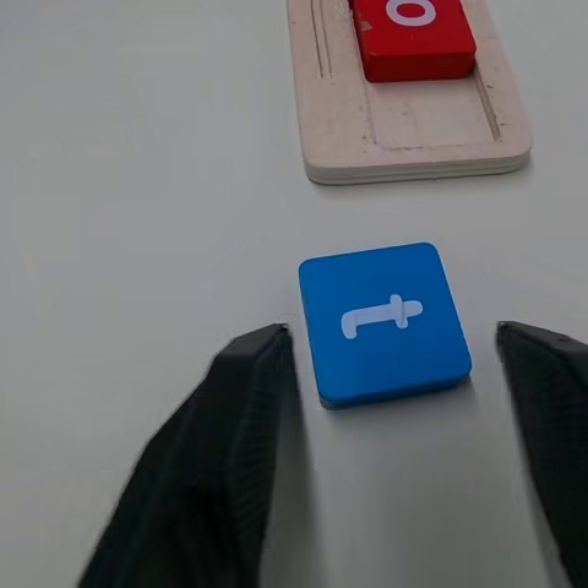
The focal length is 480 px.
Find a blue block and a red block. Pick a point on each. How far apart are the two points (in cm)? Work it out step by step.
Blue block: pixel (385, 331), depth ≈ 9.9 cm
Red block: pixel (412, 39), depth ≈ 13.6 cm
Offset across the image ≈ 8.0 cm
Depth offset = 13.6 - 9.9 = 3.7 cm
Total distance = √(offset across the image² + depth offset²) = √(8.0² + 3.7²) = 8.8 cm
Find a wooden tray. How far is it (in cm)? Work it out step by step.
Location: (366, 131)
Opposite edges: (296, 93), (512, 78)
Size in pixels = √((512 - 296)² + (93 - 78)²) = 217 px
True size ≈ 6.3 cm
Distance from the camera = focal length × true size / size in pixels = 480 × 6.3 / 217 = 13.9 cm
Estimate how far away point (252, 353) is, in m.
0.087
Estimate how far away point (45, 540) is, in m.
0.088
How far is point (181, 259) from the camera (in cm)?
11.5
